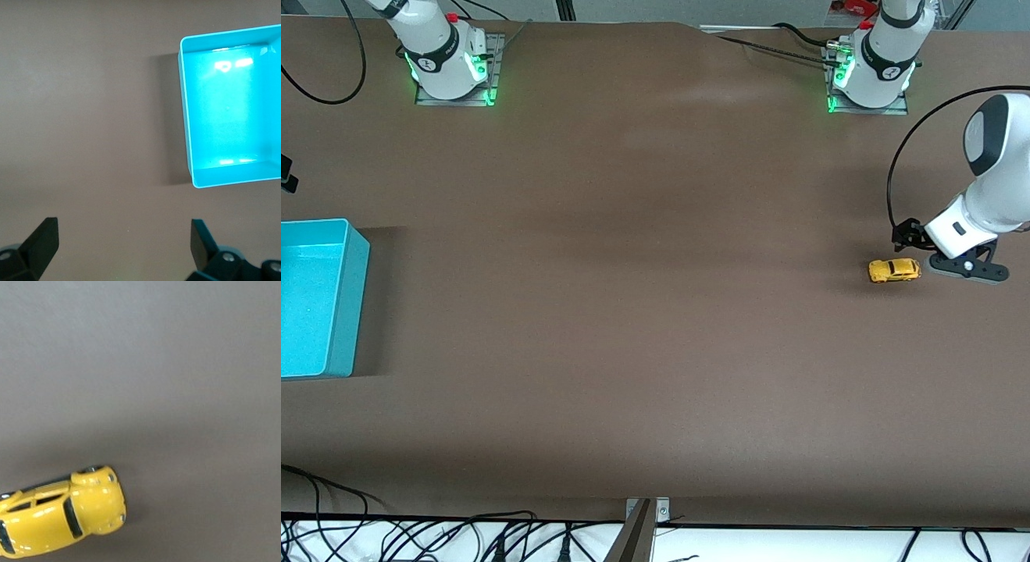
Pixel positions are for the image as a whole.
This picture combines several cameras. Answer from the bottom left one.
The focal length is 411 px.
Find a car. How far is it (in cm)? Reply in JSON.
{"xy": [54, 518], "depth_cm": 27.8}
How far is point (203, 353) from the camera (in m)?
0.291
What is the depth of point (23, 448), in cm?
30.3
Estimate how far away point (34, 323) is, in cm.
28.6
